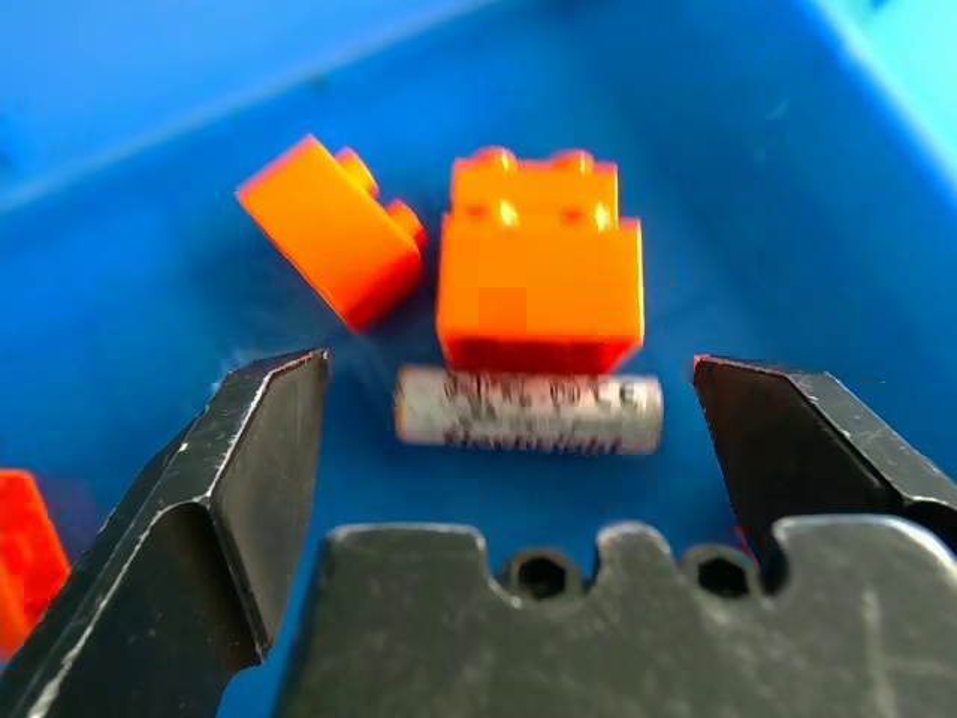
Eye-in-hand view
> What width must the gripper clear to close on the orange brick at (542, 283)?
3.3 centimetres
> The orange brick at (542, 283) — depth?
9.8 centimetres
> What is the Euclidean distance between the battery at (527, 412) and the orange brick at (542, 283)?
2.5 centimetres
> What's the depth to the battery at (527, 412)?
10.8 centimetres
